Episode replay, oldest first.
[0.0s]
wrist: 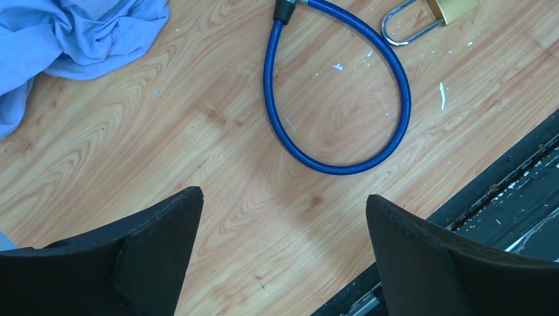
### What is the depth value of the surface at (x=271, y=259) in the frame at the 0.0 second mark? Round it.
Approximately 38 cm.

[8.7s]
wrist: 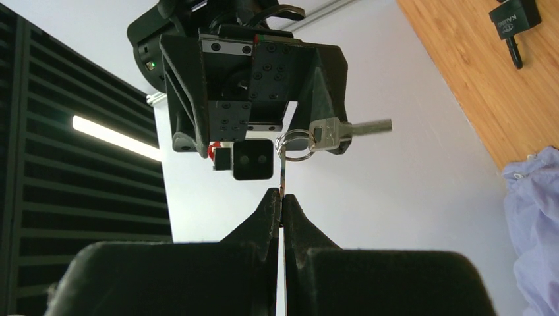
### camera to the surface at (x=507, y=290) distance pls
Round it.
Approximately 60 cm.

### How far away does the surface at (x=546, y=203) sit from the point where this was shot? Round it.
Approximately 44 cm.

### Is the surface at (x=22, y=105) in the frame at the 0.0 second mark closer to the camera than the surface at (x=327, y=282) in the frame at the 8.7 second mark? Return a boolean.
False

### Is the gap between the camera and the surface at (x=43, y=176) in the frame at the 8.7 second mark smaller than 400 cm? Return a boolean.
True

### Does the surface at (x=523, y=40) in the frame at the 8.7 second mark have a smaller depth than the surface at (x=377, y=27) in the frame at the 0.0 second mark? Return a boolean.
False

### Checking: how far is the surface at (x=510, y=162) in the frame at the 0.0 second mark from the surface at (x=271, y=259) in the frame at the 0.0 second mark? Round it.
Approximately 34 cm.

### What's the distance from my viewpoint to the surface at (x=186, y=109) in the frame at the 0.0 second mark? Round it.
Approximately 36 cm.

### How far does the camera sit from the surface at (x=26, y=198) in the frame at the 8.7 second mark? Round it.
Approximately 179 cm.

